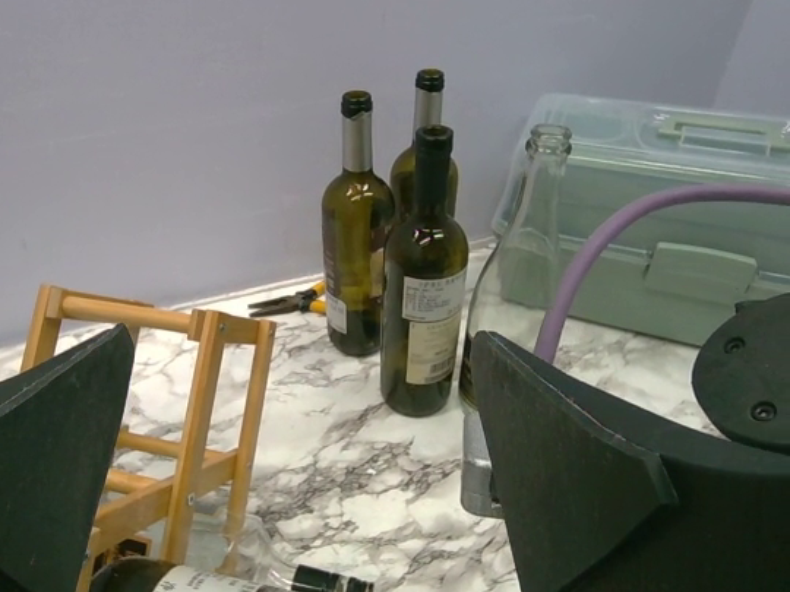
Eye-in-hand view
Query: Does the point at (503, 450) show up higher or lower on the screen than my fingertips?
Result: The point at (503, 450) is lower in the 2D image.
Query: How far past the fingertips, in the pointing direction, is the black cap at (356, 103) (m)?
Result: Approximately 0.362 meters.
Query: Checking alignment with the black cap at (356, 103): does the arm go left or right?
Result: The answer is right.
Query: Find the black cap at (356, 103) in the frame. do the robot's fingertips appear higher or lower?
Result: In the frame, the robot's fingertips appear lower than the black cap at (356, 103).
